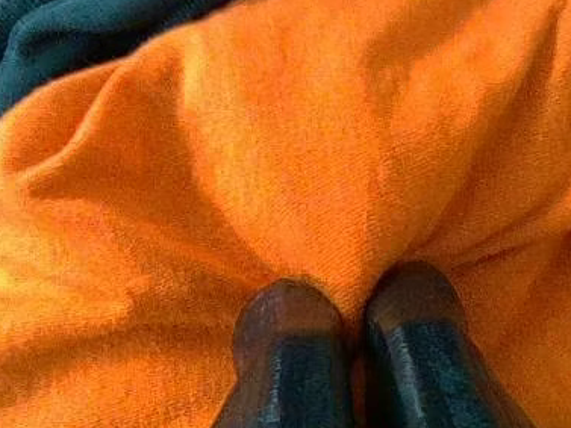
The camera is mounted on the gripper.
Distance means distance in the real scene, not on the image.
Kindly provide the distance between the point at x=188, y=58 and the point at x=399, y=121.
=> ~3.6 cm
What's the length of the vector from the point at x=120, y=339 to the point at x=147, y=171?
=> approx 2.7 cm
For this image, determine the depth of the point at x=120, y=339.
=> About 9.6 cm.
Give me the direct distance from the point at x=542, y=365 to the point at x=191, y=259.
=> Best guess: 6.2 cm.
How far back from the lens is the point at x=542, y=365?
=> Close to 10.2 cm.
Find the distance between the point at x=191, y=259 and the camera.
=> It's roughly 9.6 cm from the lens.
depth of the point at x=147, y=171
=> That's 10.0 cm.
